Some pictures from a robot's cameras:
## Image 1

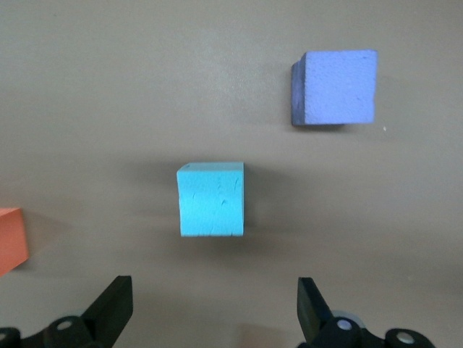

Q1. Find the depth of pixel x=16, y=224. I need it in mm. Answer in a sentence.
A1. It's roughly 309 millimetres from the lens.

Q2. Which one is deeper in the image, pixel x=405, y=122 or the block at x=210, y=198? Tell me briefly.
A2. Pixel x=405, y=122.

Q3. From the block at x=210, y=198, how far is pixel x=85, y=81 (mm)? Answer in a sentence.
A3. The distance is about 184 millimetres.

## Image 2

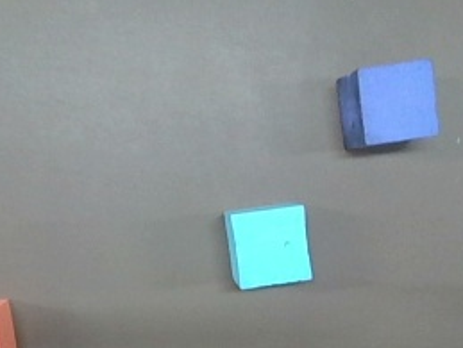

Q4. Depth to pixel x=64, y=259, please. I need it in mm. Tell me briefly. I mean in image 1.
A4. Around 327 millimetres.

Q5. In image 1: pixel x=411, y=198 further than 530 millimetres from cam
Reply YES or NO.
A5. NO

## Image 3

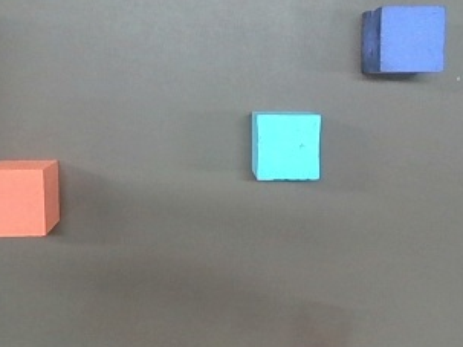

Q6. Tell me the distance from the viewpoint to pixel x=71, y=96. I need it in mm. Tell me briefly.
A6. Close to 580 millimetres.

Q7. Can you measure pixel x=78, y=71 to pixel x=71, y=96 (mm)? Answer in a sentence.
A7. It's about 27 millimetres.

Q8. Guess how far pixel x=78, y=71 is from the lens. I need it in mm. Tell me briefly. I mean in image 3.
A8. Roughly 576 millimetres from the viewpoint.

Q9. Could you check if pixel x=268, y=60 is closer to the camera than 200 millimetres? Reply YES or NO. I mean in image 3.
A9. NO

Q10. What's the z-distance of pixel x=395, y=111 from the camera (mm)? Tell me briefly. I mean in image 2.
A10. Maybe 556 millimetres.

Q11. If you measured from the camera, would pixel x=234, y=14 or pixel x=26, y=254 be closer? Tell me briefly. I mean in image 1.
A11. Closer: pixel x=234, y=14

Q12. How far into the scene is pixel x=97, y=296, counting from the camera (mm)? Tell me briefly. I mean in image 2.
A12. Estimated at 587 millimetres.

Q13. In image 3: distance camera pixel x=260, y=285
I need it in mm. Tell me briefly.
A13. About 623 millimetres.

